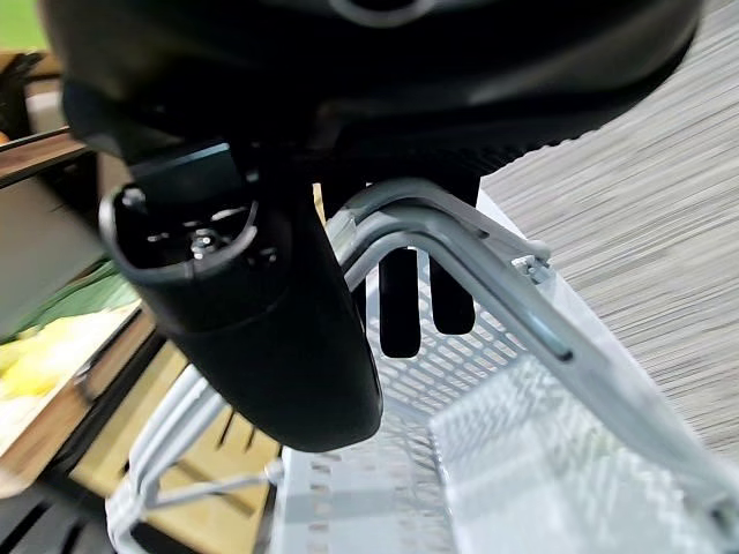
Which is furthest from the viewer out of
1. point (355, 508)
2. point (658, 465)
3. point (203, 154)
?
point (355, 508)

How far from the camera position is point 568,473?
31.1 centimetres

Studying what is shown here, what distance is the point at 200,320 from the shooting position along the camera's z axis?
0.061 metres

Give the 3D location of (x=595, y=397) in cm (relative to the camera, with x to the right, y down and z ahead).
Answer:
(6.5, 3.1, 10.0)

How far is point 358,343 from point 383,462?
336 millimetres

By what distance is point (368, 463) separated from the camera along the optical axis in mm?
356

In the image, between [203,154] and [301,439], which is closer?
[203,154]

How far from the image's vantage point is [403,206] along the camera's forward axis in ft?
0.284

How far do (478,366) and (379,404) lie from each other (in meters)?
0.332

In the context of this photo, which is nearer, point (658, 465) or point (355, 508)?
point (658, 465)

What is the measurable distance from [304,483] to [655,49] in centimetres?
33.3

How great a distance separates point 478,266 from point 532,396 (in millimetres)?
340

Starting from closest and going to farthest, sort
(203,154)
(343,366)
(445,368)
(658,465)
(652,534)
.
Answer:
(203,154), (343,366), (658,465), (652,534), (445,368)

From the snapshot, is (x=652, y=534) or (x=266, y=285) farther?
(x=652, y=534)

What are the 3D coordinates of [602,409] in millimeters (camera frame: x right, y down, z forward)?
(70, 36, 104)

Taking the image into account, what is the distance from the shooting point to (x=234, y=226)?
0.059 m

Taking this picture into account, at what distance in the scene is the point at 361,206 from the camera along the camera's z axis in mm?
86

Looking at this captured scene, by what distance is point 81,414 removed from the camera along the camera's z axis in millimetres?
610

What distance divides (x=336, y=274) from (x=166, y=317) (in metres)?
0.032

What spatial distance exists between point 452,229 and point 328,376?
0.156 ft

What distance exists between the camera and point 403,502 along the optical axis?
1.132ft

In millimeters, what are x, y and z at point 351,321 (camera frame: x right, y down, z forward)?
(-4, 7, 75)

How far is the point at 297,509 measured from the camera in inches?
11.10
